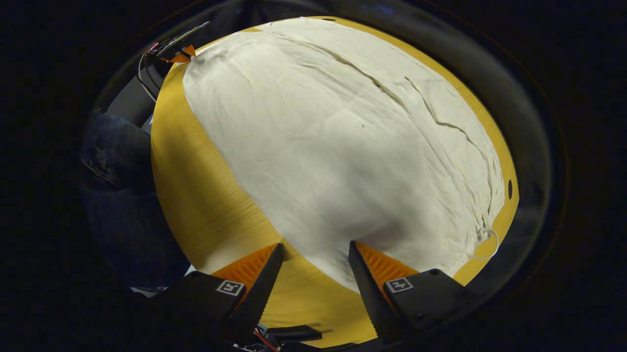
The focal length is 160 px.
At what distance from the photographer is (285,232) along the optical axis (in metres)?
0.16

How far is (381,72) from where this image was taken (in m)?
0.17

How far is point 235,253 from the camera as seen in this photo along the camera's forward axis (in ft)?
0.51

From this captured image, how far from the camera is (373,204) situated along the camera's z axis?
156 millimetres

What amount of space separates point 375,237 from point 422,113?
195mm

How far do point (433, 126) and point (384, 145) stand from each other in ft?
0.32

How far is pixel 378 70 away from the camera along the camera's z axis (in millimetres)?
168

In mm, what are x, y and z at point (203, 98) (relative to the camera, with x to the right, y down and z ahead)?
(-174, -146, 167)

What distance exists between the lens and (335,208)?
156 mm

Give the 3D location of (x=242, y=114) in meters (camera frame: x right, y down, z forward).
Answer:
(-0.089, -0.092, 0.164)

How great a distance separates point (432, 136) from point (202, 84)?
1.206 ft

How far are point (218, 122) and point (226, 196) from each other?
110 millimetres

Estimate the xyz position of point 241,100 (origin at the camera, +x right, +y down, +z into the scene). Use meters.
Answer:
(-0.095, -0.118, 0.166)

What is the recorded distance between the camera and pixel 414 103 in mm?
162

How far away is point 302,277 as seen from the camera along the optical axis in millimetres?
156

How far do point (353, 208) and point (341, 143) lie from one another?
7.9 cm

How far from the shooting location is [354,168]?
0.16 meters

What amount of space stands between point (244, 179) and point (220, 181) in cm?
3.4
